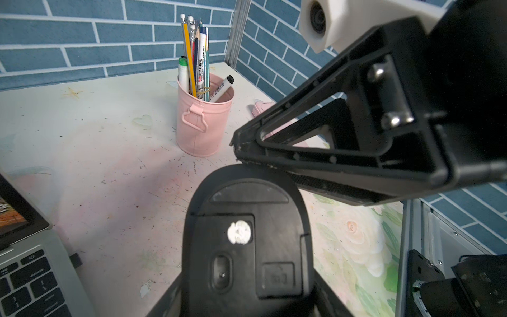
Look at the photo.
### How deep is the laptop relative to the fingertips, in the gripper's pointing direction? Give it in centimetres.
4.7 cm.

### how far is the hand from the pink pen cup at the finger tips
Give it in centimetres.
23.6 cm.

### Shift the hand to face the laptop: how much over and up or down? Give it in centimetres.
Left 21.0 cm, down 9.2 cm.

